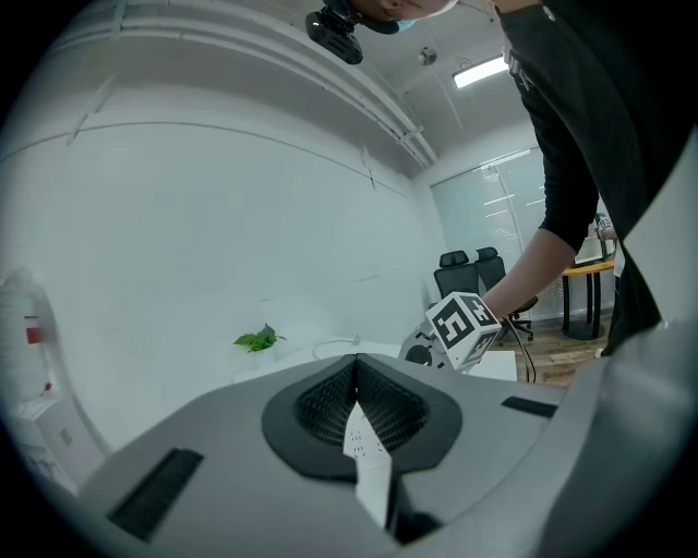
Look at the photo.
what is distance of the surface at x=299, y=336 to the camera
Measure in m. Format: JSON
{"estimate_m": 0.915}
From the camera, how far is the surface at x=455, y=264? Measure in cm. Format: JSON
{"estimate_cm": 194.7}
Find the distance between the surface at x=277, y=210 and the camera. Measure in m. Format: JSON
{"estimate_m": 0.955}
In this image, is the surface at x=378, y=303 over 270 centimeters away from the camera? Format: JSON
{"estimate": false}
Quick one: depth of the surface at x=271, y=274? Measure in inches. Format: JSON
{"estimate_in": 34.3}
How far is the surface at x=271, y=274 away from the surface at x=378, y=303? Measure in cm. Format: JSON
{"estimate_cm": 97.8}
